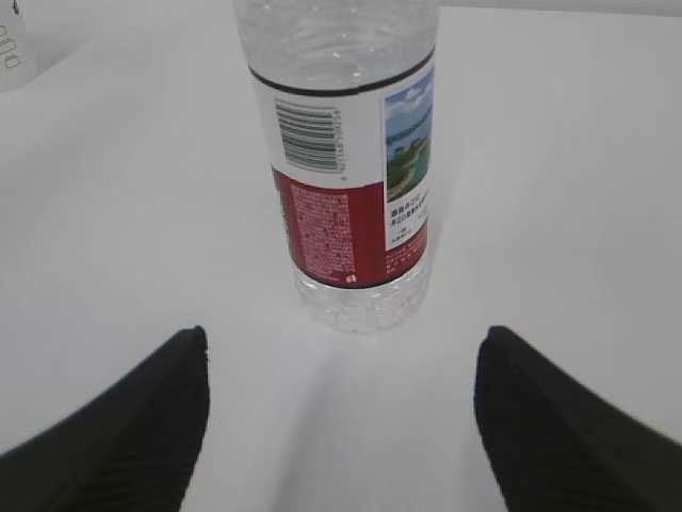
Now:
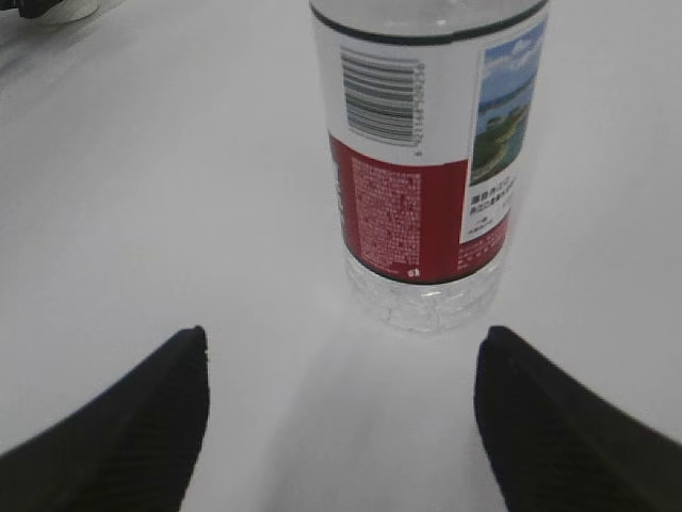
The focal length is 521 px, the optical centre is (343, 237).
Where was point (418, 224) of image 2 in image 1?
[350, 236]
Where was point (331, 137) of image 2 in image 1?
[273, 169]
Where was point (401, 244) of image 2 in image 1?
[338, 255]
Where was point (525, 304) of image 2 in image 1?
[450, 302]
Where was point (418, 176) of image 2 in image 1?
[345, 197]
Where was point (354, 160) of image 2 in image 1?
[293, 187]
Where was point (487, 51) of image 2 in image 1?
[386, 99]
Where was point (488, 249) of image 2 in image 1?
[411, 254]
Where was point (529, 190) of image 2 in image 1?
[450, 206]
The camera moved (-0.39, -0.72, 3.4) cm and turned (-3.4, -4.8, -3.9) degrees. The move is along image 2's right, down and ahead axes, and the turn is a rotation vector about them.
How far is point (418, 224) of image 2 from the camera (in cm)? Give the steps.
Match in image 1: (350, 236)
Lens distortion: small
With the camera's turn undone = (350, 236) rotated by (3.4, 4.8, 3.9) degrees = (395, 207)
Shift in x = 395 - 418 = -23 px
Pixels from centre = 395 - 343 = 52 px
Depth = (focal length · move right - pixels from centre · move ahead) / shift = (521 · (-0.39) - 52 · 3.4) / (-23) = (-203.19 - 176.8) / (-23) = -379.99 / (-23) = 16.5 cm
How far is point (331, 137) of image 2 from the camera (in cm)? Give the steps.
Match in image 1: (273, 169)
Lens distortion: small
With the camera's turn undone = (273, 169) rotated by (3.4, 4.8, 3.9) degrees = (322, 135)
Shift in x = 322 - 331 = -9 px, too small to triangulate
Depth by eye ≈ 16.7 cm
